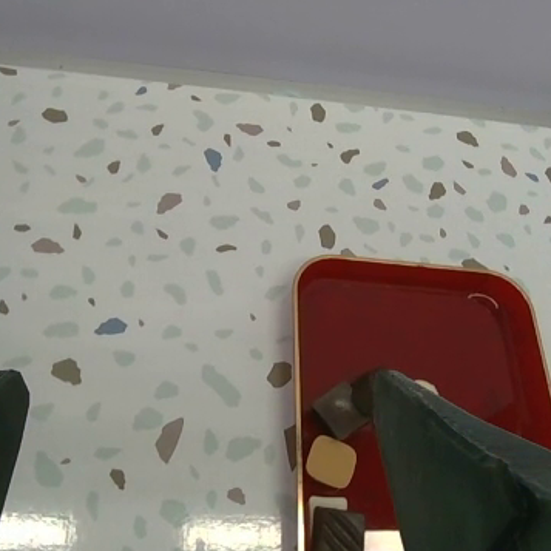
Question: Is the pixel column number of the red tray at [456, 329] lower than that of the image's centre column?
Answer: No

Question: Drag the red tray at [456, 329] horizontally toward the nearest side edge of the frame. Which of its sides is at the back, right or left?
Answer: Left

